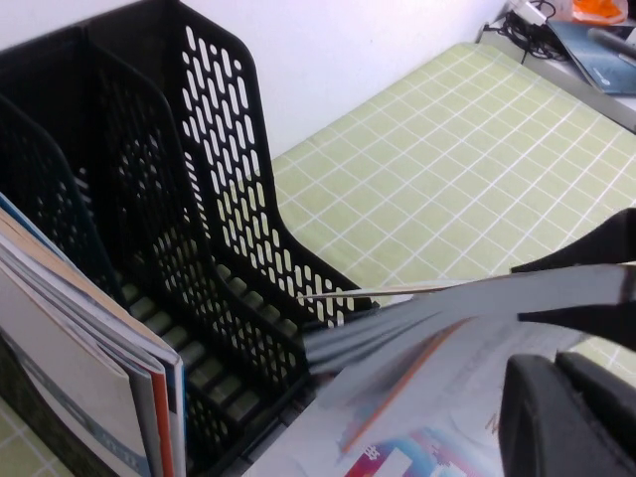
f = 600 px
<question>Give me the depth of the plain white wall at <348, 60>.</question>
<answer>780 millimetres</answer>
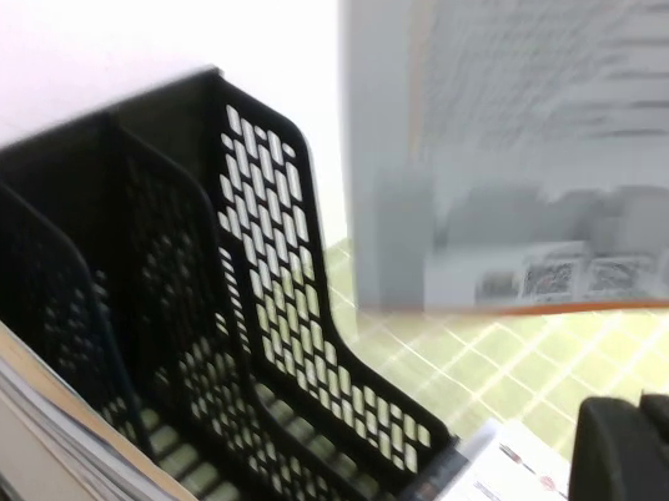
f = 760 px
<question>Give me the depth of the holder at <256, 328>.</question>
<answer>613 millimetres</answer>
